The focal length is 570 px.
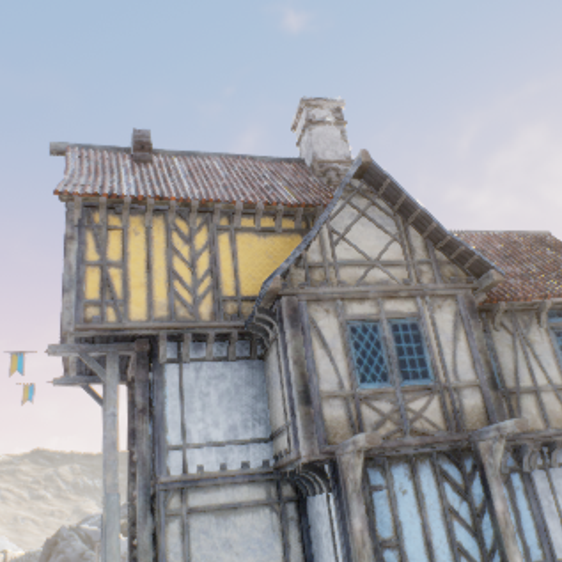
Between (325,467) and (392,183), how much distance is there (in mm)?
5929

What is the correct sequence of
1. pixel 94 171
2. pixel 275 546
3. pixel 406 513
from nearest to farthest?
1. pixel 406 513
2. pixel 275 546
3. pixel 94 171

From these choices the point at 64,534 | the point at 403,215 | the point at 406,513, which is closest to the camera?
the point at 406,513

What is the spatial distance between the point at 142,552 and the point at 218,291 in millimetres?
5335

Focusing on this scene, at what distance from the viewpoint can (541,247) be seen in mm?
16337

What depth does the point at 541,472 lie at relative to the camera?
12808mm

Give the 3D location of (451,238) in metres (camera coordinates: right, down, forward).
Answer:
(3.57, -0.92, 12.00)

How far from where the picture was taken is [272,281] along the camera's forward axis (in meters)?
10.6

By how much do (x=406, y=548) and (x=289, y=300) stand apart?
4.78 metres

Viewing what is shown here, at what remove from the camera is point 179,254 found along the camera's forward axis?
502 inches

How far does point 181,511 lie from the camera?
11.3 meters

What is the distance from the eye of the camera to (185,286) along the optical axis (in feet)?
41.0

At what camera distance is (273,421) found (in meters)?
12.1

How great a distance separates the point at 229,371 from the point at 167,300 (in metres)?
2.10

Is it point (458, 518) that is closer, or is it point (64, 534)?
point (458, 518)

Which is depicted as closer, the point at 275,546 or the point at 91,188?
the point at 275,546

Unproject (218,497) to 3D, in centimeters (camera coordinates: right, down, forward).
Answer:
(-126, 431, 1161)

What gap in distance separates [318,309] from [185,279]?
322cm

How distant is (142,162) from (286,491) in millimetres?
9053

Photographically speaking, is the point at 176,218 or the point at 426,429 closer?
the point at 426,429

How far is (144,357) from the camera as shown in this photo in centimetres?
1243

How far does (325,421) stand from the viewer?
34.1ft

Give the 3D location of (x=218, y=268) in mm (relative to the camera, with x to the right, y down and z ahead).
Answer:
(-1428, -307, 12905)
